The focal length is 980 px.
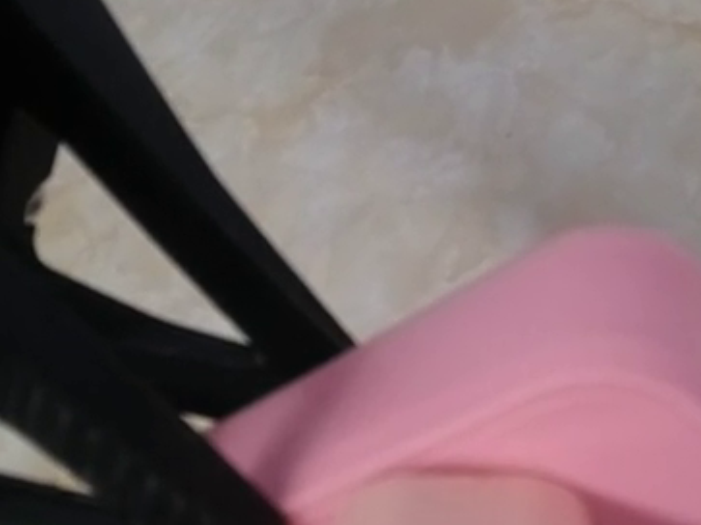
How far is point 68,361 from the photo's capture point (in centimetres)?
9.8

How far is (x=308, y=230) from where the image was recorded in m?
0.34

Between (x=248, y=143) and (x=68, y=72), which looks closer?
(x=68, y=72)

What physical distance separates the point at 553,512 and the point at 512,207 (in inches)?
8.39

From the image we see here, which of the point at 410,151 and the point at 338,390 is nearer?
the point at 338,390

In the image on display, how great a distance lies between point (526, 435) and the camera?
0.09m

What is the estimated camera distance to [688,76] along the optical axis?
287mm

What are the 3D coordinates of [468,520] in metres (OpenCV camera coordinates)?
(0.011, 0.024, 0.090)

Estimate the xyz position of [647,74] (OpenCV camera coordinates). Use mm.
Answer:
(92, -59, 294)

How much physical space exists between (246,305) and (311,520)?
0.119 ft

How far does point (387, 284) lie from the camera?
308mm

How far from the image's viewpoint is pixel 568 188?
0.29m

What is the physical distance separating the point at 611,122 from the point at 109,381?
0.744 ft

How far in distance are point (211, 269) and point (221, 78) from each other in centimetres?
27.9

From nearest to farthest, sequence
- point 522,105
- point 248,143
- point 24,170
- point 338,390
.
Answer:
1. point 338,390
2. point 24,170
3. point 522,105
4. point 248,143

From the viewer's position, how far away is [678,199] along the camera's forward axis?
27.0cm

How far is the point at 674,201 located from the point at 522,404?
198 mm

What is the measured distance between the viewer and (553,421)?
9.0 cm

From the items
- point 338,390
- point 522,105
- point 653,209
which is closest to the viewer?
point 338,390

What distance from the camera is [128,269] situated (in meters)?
0.37

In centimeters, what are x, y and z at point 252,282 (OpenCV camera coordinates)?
(-1.3, 0.3, 13.1)

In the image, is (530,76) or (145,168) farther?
(530,76)

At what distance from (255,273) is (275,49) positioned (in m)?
0.27
